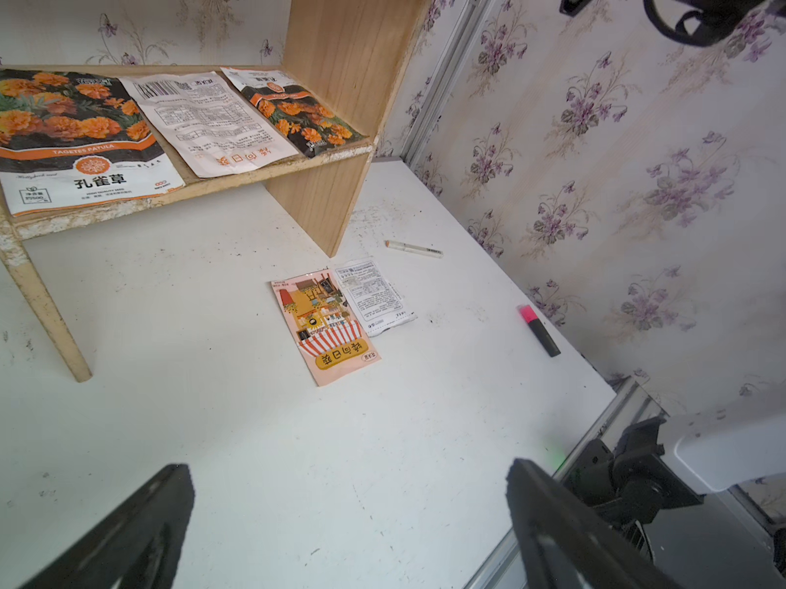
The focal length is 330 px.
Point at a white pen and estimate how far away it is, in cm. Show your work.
Position in the image: (391, 244)
Edges: (384, 242), (443, 255)
Apparent size = sqrt((443 - 384)^2 + (255 - 242)^2) = 60 px
Real size ≈ 13.4 cm
Depth = focal length * real size / apparent size = 330 * 13.4 / 60 = 73.7 cm
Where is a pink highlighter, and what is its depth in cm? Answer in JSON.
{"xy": [528, 313], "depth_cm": 68.2}
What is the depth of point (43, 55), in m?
0.422
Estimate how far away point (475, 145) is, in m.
0.834
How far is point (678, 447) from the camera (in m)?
0.356
